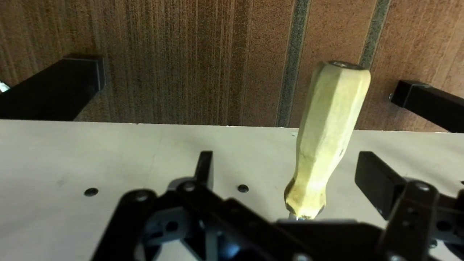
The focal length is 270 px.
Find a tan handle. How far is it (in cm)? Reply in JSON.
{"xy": [340, 80], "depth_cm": 16.3}
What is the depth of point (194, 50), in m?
0.962
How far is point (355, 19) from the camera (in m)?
1.019
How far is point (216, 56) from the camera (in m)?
0.985
